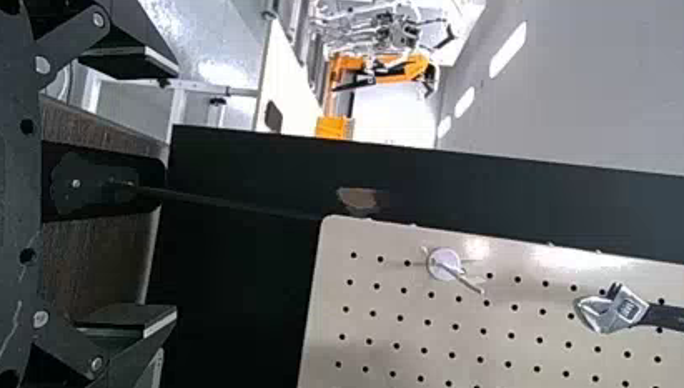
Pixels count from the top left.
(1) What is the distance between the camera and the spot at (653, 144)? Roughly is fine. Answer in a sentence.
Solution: The spot at (653, 144) is at a depth of 222 centimeters.
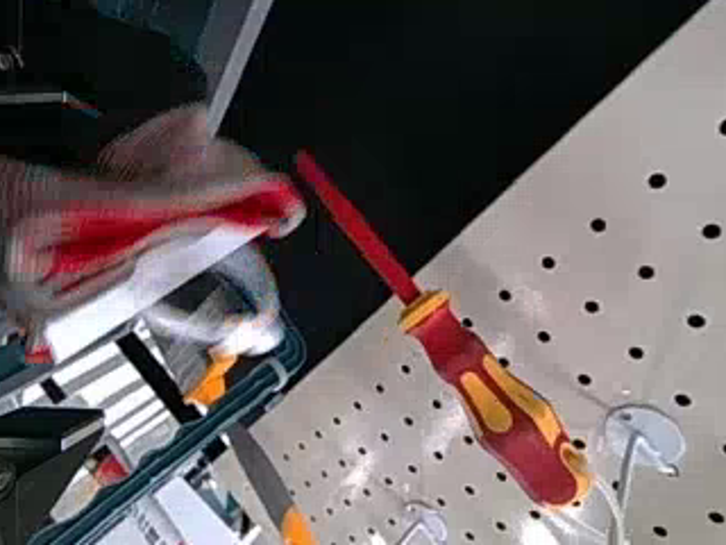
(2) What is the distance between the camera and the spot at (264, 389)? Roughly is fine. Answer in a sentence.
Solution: The spot at (264, 389) is at a depth of 24 centimeters.
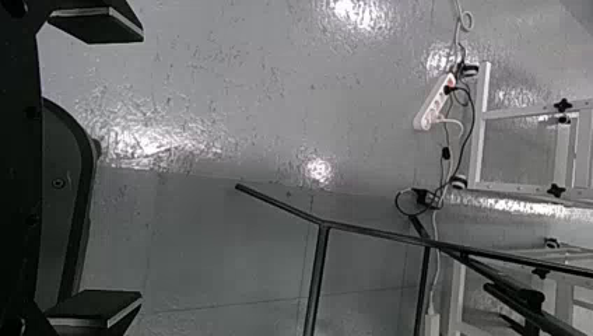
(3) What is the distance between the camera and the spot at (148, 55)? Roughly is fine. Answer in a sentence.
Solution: The spot at (148, 55) is at a depth of 63 centimeters.
